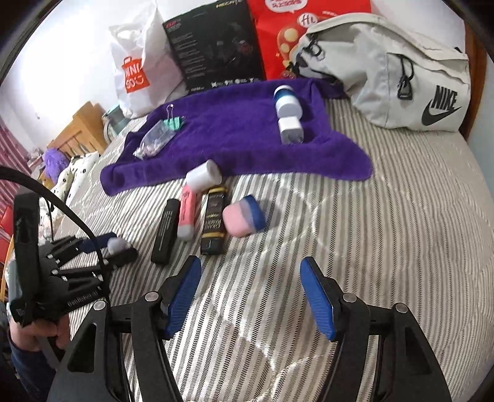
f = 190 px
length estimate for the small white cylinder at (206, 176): 3.9 cm
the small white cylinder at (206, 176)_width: 2.7 cm
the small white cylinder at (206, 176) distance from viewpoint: 19.4 cm
